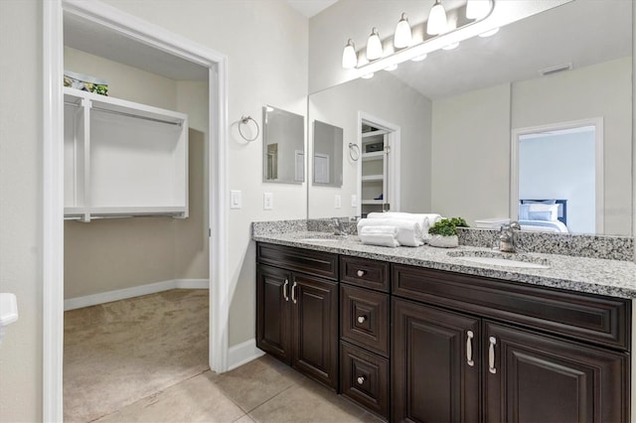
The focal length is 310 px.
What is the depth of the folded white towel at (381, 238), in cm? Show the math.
Edges: (358, 234), (396, 237)
True size: about 21.6 cm
Apparent size = sqrt((396 - 358)^2 + (237 - 234)^2) = 38 px
Distance from the camera = focal length * true size / apparent size = 310 * 21.6 / 38 = 176.2 cm
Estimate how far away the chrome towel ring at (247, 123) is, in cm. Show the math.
Edges: (248, 115), (249, 142)
True size: about 19.1 cm
Apparent size = sqrt((249 - 248)^2 + (142 - 115)^2) = 27 px
Distance from the camera = focal length * true size / apparent size = 310 * 19.1 / 27 = 219.3 cm
